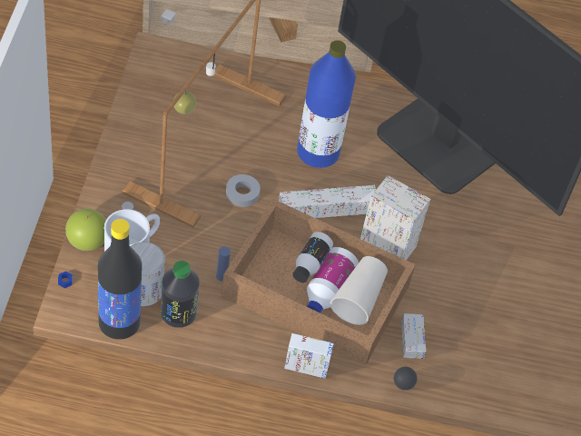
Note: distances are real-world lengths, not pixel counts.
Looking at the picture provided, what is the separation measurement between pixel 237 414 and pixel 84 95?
3.289ft

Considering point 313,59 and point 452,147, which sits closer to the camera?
point 452,147

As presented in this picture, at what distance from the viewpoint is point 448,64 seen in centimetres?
273.7

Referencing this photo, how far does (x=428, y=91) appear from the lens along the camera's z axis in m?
2.834

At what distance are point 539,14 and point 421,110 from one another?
1.218 m

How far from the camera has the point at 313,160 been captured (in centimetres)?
283.0

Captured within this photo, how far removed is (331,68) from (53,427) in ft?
3.497

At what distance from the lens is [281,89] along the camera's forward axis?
295.9 centimetres

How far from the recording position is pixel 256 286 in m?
2.573

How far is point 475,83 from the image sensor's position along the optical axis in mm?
2707

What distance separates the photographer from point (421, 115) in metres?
2.943

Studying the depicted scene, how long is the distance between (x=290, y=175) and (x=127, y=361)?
0.687 m

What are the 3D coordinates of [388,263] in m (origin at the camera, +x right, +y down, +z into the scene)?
(0.183, 0.086, 2.654)

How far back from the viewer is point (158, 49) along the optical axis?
2.990 meters

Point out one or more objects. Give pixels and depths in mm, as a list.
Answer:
- ball [405,378]: 2532 mm
- box [395,218]: 2620 mm

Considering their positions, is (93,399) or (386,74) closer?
(93,399)

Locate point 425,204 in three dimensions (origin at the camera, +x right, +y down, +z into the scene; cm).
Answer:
(25.0, -2.4, 261.9)

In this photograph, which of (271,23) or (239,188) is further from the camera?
(271,23)
